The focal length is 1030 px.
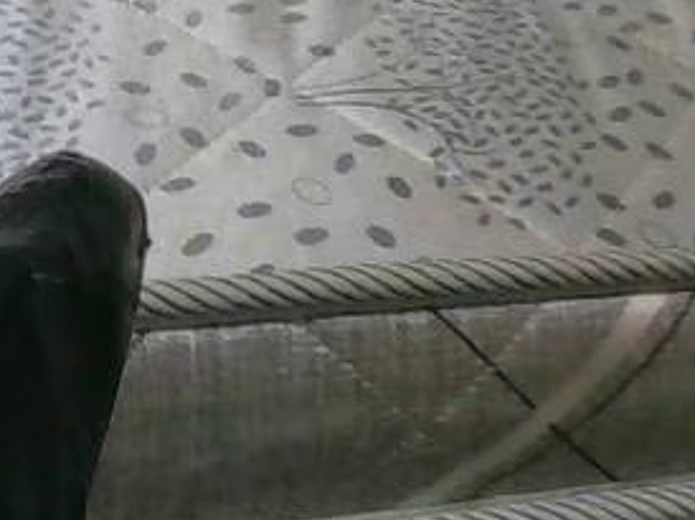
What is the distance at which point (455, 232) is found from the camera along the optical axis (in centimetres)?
27.8

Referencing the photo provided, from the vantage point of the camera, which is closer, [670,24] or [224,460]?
[224,460]

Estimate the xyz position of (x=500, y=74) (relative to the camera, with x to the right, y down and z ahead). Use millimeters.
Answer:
(48, -58, 320)

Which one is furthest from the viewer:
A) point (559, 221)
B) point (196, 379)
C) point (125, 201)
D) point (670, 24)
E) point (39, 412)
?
point (670, 24)

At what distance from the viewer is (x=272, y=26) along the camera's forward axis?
0.320 m

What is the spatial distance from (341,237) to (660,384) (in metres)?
0.096

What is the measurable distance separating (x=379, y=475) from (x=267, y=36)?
0.135 m

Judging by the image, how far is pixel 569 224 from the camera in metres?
0.286

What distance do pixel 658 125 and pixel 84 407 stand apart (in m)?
0.267

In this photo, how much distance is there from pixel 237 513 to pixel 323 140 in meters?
0.102

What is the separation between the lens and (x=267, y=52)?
0.312 meters

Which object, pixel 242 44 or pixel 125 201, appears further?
pixel 242 44

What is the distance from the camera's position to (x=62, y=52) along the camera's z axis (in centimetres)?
29.9

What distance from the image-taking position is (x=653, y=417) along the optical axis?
0.287 metres

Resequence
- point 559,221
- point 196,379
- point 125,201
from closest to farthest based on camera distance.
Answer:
point 125,201 < point 196,379 < point 559,221

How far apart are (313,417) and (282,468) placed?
16mm

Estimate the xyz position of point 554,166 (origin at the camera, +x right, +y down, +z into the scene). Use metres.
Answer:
(0.060, -0.027, 0.299)

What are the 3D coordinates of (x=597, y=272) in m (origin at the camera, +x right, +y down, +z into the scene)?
(0.066, 0.003, 0.273)

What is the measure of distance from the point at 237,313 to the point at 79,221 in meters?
0.168

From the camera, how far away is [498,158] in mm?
297

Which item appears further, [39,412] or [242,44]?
[242,44]

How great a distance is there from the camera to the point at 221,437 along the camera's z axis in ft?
0.852

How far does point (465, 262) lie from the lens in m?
0.269
